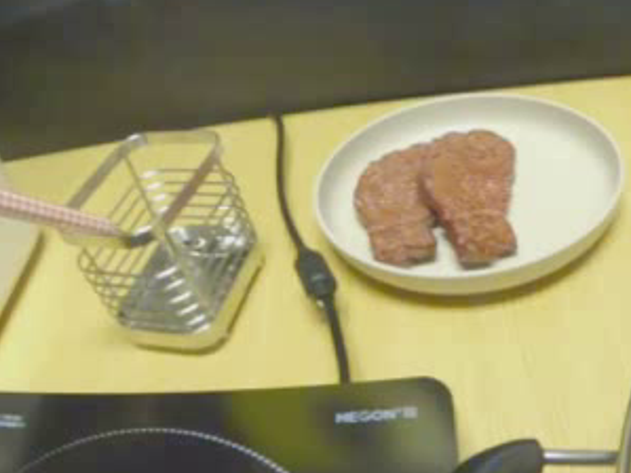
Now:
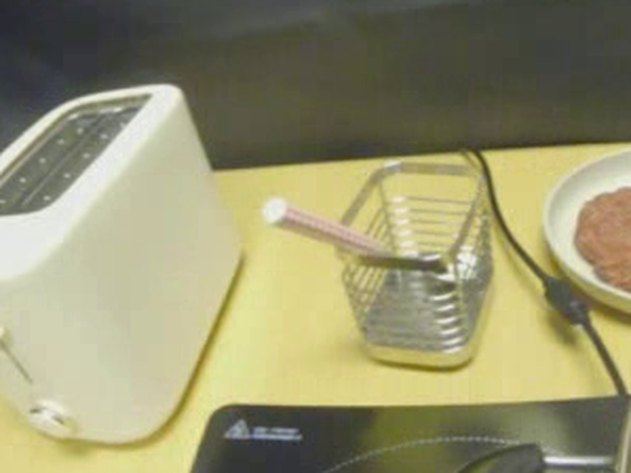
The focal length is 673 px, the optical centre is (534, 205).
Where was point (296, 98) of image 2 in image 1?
[97, 75]
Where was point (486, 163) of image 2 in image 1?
[282, 128]
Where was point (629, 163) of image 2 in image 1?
[426, 117]
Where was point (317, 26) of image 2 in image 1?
out of view
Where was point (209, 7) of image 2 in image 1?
out of view
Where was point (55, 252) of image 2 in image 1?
out of view
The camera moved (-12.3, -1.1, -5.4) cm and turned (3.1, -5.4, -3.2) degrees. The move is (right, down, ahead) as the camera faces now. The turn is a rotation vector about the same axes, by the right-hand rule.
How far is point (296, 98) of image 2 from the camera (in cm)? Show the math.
Match in image 1: (97, 75)
Lens distortion: too large to triangulate
Depth: about 64.1 cm
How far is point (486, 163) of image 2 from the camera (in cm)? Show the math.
Match in image 1: (282, 128)
Lens distortion: too large to triangulate
Depth: about 68.1 cm
